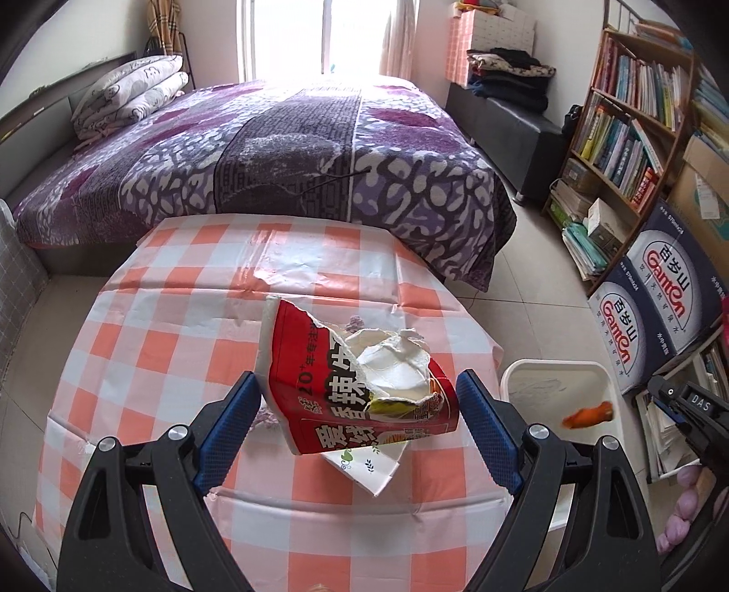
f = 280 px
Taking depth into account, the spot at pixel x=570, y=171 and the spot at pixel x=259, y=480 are 1.305 meters apart.
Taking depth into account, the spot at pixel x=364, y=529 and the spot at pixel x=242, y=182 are 0.540 meters apart.
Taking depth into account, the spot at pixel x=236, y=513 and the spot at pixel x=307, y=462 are 0.093 meters apart.
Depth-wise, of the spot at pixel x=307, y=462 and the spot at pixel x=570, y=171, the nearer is the spot at pixel x=307, y=462.
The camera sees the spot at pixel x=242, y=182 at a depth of 0.446 meters.
